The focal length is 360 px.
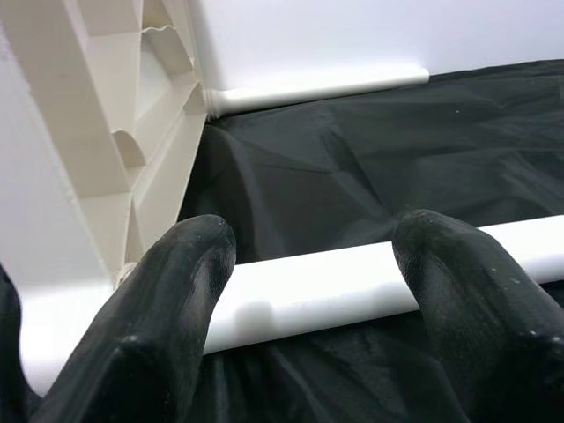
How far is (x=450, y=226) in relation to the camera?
0.082m

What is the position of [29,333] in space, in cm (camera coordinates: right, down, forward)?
(-10.7, 5.3, 15.0)

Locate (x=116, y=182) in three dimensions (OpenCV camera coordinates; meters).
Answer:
(-0.083, -0.013, 0.177)

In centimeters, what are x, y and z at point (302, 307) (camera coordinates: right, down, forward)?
(0.9, 4.8, 17.4)

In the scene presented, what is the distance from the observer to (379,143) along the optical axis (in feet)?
1.470

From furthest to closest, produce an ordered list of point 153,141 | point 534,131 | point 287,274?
point 534,131 > point 153,141 > point 287,274

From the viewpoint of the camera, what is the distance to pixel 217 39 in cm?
59.3

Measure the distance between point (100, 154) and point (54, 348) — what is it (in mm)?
86

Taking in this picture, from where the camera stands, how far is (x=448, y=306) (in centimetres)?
7.2

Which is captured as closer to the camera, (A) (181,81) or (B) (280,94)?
(A) (181,81)

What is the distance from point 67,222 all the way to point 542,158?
1.346 feet

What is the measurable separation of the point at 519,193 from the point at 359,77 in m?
0.398

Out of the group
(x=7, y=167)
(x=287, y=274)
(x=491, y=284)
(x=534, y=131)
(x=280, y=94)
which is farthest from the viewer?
(x=280, y=94)

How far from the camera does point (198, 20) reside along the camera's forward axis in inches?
22.83

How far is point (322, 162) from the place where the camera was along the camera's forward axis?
0.411 meters

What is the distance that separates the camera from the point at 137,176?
8.03 inches

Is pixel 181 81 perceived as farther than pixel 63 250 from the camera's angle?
Yes

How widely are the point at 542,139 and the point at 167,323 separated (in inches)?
18.59

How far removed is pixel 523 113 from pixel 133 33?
0.505 metres

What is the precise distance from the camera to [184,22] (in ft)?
1.631

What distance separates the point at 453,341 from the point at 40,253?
0.502 feet

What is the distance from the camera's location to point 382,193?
33.0cm

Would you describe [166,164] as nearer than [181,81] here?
Yes
